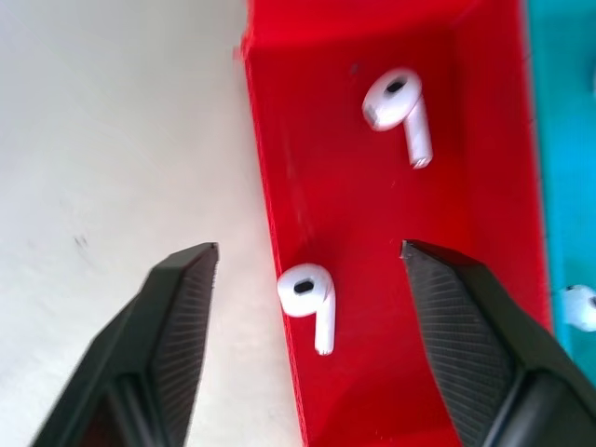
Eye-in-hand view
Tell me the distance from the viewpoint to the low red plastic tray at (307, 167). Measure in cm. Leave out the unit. 13.3
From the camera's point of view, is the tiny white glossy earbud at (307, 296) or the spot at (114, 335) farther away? tiny white glossy earbud at (307, 296)
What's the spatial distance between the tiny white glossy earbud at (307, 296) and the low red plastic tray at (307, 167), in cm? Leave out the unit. 4.6
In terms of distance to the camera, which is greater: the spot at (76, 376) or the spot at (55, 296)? spot at (55, 296)
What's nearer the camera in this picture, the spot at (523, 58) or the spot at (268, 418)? spot at (523, 58)
